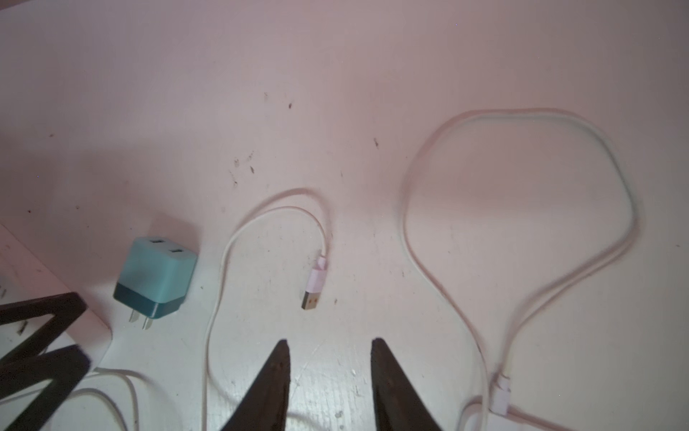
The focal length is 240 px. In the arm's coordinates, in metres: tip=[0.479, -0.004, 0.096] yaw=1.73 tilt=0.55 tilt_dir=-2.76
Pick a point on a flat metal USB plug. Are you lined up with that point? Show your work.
Flat metal USB plug: pixel (313, 289)
Where the gripper would land: (349, 299)
Error right in the image ≈ -0.025 m
Error up in the image ≈ 0.008 m
Image right, in the arm's axes = (cos(yaw), sin(yaw)) = (cos(1.73), sin(1.73)) = (-0.159, 0.987)
Image up, in the arm's axes = (-sin(yaw), cos(yaw)) = (-0.987, -0.159)
Move = error right × image right + error up × image up = -0.025 × (-0.159, 0.987) + 0.008 × (-0.987, -0.159) = (-0.004, -0.026) m
Goal = tip + move = (0.479, -0.004) + (-0.004, -0.026) = (0.475, -0.030) m
Distance to move = √((-0.004)² + (-0.026)²) = 0.026 m
Lined up (within 0.02 m)? 0.026 ≥ 0.02, so no
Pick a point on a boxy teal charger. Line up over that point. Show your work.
Boxy teal charger: pixel (154, 278)
Where the gripper would land: (349, 299)
Error right in the image ≈ -0.139 m
Error up in the image ≈ 0.013 m
Image right, in the arm's axes = (cos(yaw), sin(yaw)) = (cos(1.73), sin(1.73)) = (-0.159, 0.987)
Image up, in the arm's axes = (-sin(yaw), cos(yaw)) = (-0.987, -0.159)
Move = error right × image right + error up × image up = -0.139 × (-0.159, 0.987) + 0.013 × (-0.987, -0.159) = (0.009, -0.139) m
Goal = tip + move = (0.479, -0.004) + (0.009, -0.139) = (0.488, -0.143) m
Distance to move = √(0.009² + (-0.139)²) = 0.139 m
Lined up to begin with (within 0.02 m)? 0.139 ≥ 0.02, so no
